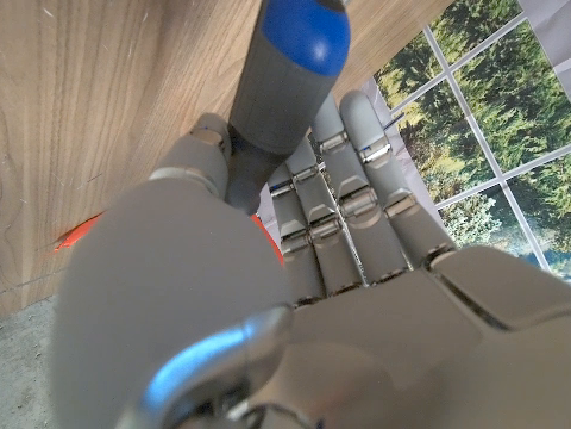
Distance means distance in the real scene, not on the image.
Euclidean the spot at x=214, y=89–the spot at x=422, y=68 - 38.8 cm.
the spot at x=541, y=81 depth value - 37.5 cm.
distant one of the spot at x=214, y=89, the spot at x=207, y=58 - The spot at x=214, y=89.
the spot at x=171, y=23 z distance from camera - 21.5 cm.
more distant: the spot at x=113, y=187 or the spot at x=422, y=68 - The spot at x=422, y=68.
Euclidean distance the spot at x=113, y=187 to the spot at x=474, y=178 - 58.9 cm.
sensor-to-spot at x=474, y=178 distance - 45.6 cm.
